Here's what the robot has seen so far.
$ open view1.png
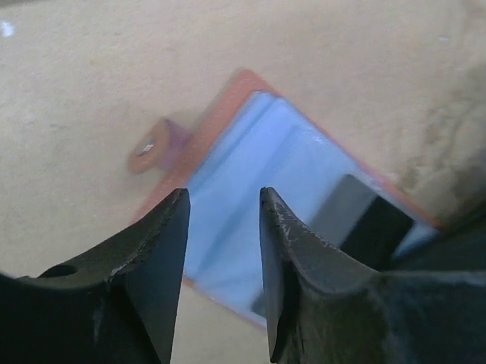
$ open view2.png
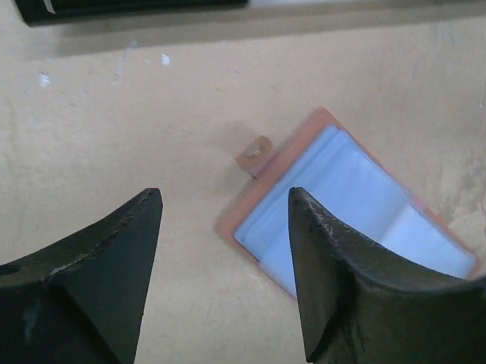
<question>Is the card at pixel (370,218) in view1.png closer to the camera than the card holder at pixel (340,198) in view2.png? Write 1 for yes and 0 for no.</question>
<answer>1</answer>
